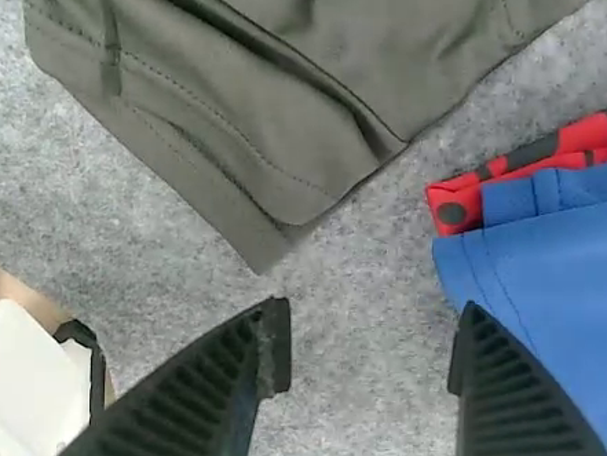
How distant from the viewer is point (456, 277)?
0.648 feet

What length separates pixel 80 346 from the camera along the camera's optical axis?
0.786 feet

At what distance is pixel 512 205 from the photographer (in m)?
0.196

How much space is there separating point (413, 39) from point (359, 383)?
0.457ft

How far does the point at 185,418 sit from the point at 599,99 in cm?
18.3

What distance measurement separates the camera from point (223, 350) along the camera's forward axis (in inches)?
4.53

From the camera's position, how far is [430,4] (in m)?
0.200

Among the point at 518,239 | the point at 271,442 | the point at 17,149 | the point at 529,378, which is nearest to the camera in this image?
the point at 529,378

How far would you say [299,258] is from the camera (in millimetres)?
236

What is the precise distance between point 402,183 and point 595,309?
0.077 meters

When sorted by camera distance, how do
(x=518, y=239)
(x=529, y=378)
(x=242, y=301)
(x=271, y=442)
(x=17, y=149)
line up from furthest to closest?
(x=271, y=442) > (x=242, y=301) > (x=17, y=149) > (x=518, y=239) > (x=529, y=378)

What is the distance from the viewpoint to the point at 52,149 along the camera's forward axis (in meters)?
0.217

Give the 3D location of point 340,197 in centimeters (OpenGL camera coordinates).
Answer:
(1.4, 1.1, -22.6)

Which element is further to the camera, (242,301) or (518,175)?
(242,301)

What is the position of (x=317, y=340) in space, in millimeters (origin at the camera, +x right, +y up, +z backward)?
(6, -45, -250)

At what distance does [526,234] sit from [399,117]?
59 millimetres

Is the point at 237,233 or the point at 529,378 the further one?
the point at 237,233

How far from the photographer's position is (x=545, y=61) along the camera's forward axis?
20.7cm

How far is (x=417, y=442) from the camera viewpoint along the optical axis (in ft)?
0.892

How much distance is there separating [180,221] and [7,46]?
0.259 ft

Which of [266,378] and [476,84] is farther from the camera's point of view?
[476,84]

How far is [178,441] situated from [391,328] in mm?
165

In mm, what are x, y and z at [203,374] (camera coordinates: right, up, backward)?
(-17, -25, -108)
